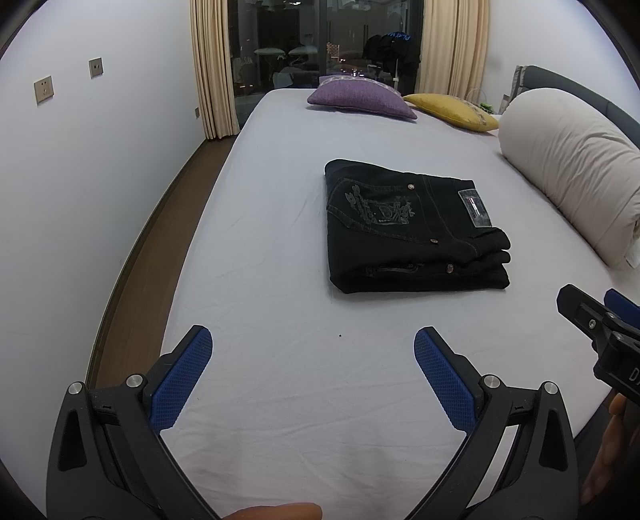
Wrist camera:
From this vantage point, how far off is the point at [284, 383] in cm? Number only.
22.1
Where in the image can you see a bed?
[279, 248]
